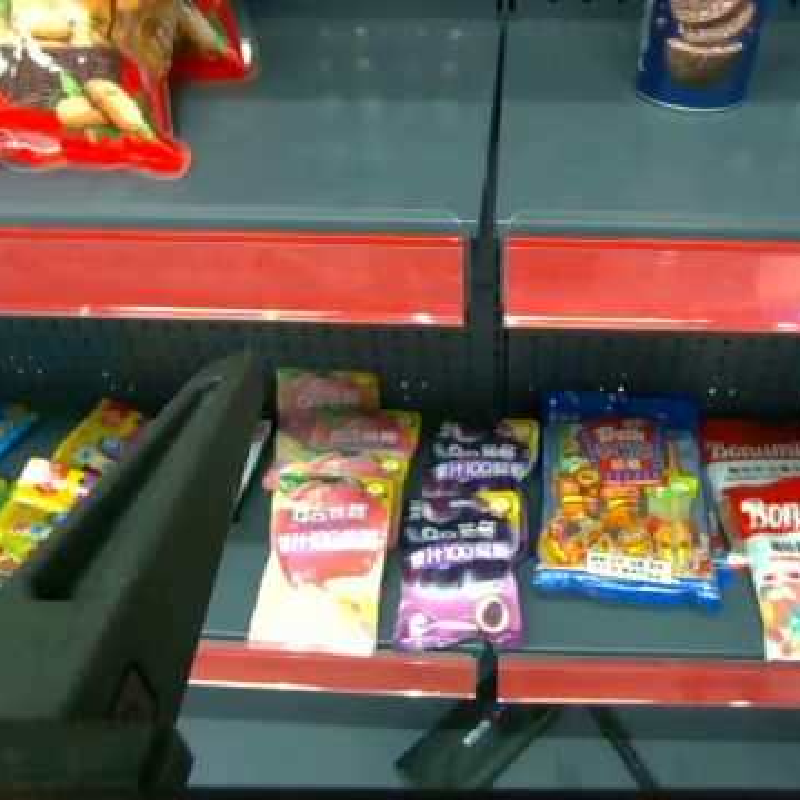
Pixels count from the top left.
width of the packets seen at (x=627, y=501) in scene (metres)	0.151
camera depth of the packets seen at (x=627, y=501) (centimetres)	67.2
